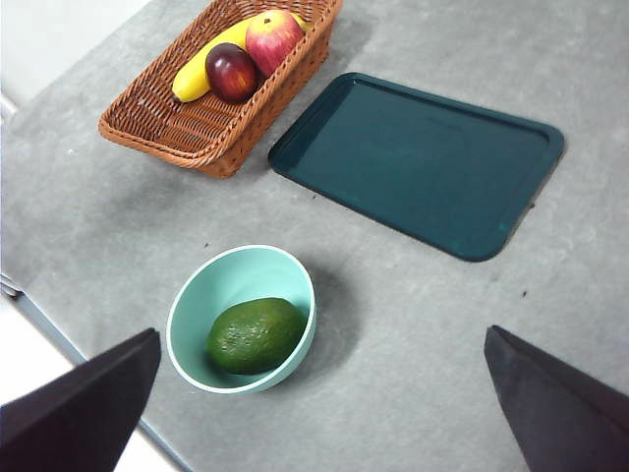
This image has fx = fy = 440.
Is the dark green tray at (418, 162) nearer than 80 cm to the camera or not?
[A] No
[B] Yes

B

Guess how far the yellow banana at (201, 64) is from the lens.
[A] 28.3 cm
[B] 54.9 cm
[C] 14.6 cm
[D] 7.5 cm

B

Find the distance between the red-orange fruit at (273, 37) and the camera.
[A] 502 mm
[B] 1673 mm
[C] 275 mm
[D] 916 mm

A

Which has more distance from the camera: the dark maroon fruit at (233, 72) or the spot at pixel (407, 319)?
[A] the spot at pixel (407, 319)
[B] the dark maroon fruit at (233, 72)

B

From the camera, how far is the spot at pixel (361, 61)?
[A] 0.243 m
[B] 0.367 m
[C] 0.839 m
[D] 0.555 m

D

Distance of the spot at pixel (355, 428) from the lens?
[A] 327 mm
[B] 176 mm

A

